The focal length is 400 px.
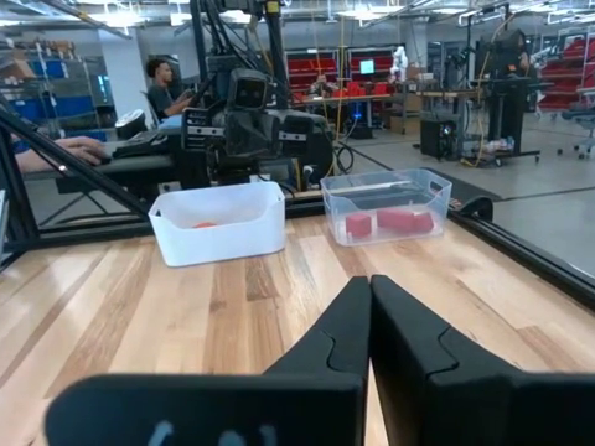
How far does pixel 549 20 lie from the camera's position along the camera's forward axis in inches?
177.17

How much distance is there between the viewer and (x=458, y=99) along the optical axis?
467.4 centimetres

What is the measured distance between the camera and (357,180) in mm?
798

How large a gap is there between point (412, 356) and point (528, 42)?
18.478ft

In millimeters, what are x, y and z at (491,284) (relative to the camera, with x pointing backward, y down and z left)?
(-474, 76, -239)

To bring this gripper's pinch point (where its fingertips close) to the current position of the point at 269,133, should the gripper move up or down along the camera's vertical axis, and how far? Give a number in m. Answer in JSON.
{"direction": "up", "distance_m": 0.138}

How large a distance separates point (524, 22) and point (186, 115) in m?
5.377

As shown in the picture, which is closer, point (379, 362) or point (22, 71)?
point (379, 362)

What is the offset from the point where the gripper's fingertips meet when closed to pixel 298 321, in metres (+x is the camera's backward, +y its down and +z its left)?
(-0.333, 0.089, 0.018)

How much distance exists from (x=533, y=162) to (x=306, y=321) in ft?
16.632

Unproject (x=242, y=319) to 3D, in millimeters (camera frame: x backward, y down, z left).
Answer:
(-457, 108, 61)

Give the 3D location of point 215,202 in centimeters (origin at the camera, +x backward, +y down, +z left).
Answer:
(-71.0, -3.5, 14.1)

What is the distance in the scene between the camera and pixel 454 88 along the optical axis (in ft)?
15.085

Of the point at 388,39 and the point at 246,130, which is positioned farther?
the point at 388,39

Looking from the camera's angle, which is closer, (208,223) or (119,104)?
(208,223)

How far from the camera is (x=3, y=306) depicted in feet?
1.762

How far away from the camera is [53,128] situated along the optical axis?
4650 millimetres

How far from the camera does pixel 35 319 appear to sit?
49.9 centimetres

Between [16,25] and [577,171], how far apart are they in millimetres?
6168

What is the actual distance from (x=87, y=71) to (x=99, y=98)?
1.001 ft

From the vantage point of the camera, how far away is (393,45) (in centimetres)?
484.2

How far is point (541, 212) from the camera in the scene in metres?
3.044

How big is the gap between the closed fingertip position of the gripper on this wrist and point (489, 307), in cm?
38.3

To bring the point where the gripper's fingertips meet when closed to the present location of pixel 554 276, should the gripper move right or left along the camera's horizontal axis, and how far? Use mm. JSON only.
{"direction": "right", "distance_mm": 291}

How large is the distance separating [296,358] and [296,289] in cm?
45.2

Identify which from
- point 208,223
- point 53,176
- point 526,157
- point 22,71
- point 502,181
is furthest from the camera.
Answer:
point 526,157

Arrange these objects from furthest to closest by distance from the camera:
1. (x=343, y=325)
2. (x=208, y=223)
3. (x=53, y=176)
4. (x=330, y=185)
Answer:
(x=53, y=176) > (x=330, y=185) > (x=208, y=223) > (x=343, y=325)
